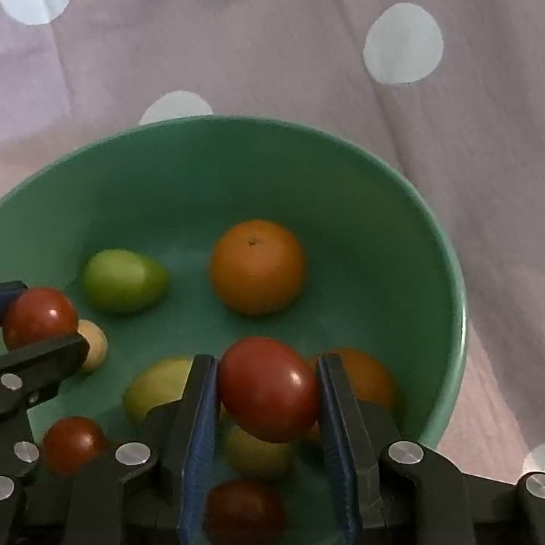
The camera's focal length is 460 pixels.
To reach where the tomato located at 269,391 sits, must the green bowl located at 162,191 move closer to the camera or farther from the camera?
A) closer
B) farther
=> A
Measured against the green bowl located at 162,191, does the tomato located at 269,391 sit left or right in the frame?
A) left
B) right
=> B
Is the tomato located at 269,391 more than 0.5 inches wide from edge to edge?
A) Yes
B) No
=> A
Taking the green bowl located at 162,191 as the starting point, is the tomato located at 269,391 up or down in the frame?
A) down
B) up
=> A
